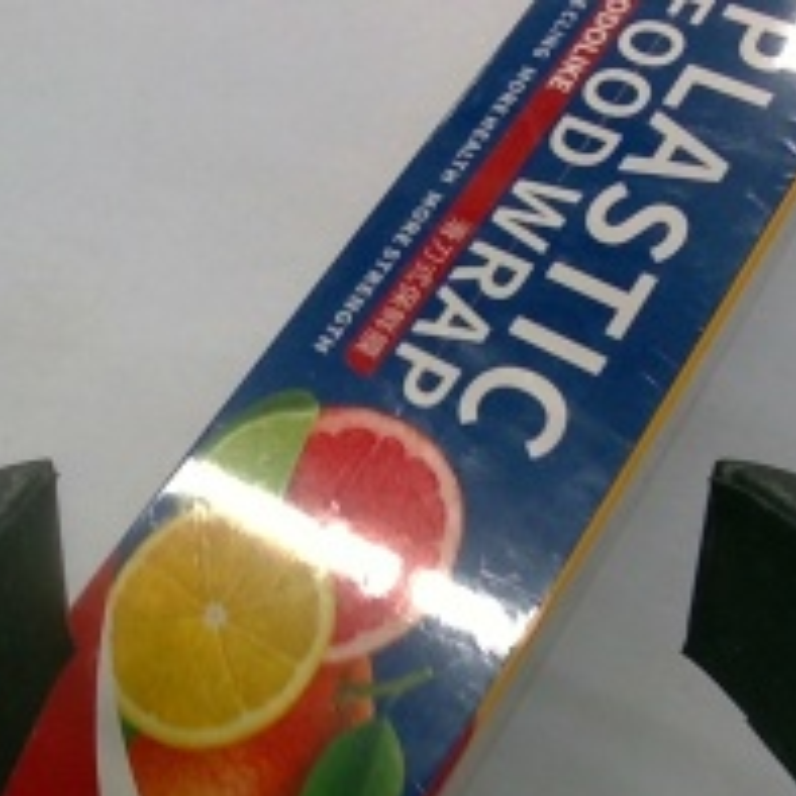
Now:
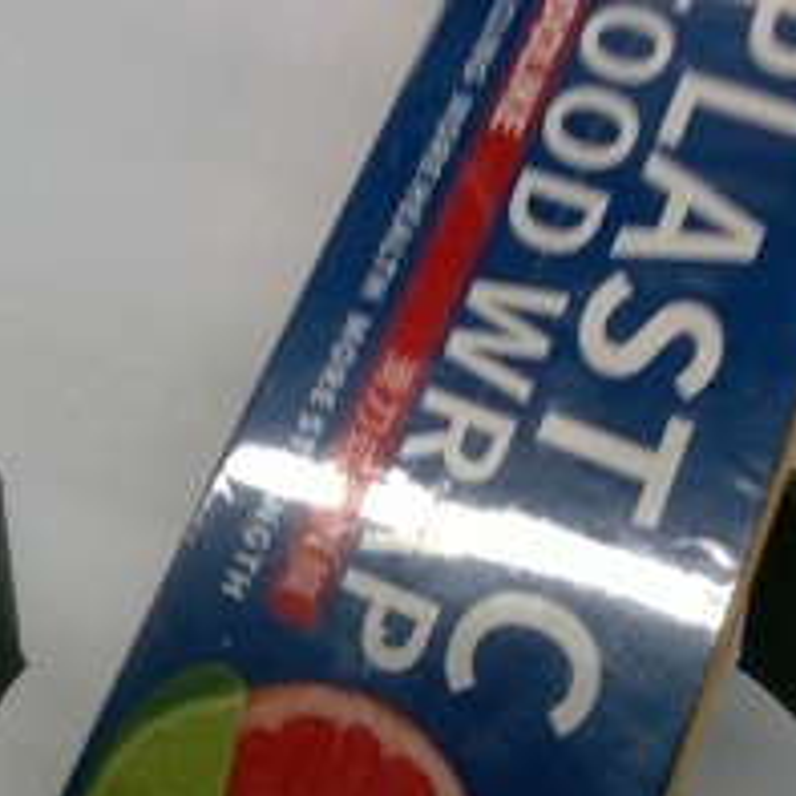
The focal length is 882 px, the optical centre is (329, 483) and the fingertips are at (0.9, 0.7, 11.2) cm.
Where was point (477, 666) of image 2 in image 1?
[481, 409]
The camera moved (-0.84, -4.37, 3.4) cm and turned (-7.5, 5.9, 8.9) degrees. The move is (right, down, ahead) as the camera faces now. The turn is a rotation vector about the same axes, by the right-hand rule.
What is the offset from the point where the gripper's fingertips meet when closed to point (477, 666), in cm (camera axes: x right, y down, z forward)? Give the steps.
Match in image 1: (481, 409)
Lens distortion: small
With the camera's turn undone = (481, 409) rotated by (7.5, -5.9, -8.9) degrees = (369, 277)
Disparity in y = 277 − 666 = -389 px
Pixels from centre = 277 − 483 = -206 px
Depth = (focal length × move down − pixels from centre × move ahead) / disparity = (882 × (-4.37) − (-206) × 3.4) / (-389) = (-3854.34 − (-700.4)) / (-389) = -3153.94 / (-389) = 8.1 cm
Right of the camera = (x − centre x) × depth / focal length = (477 − 329) × 8.1 / 882 = 1.4 cm
Down from the camera = (y − centre y) × depth / focal length = (666 − 483) × 8.1 / 882 = 1.7 cm
From the fingertips = (right, down, depth) − fingertips = (1.4, 1.7, 8.1) − (0.9, 0.7, 11.2) = (0.5, 1.0, -3.1) cm
Between the fingers? maybe
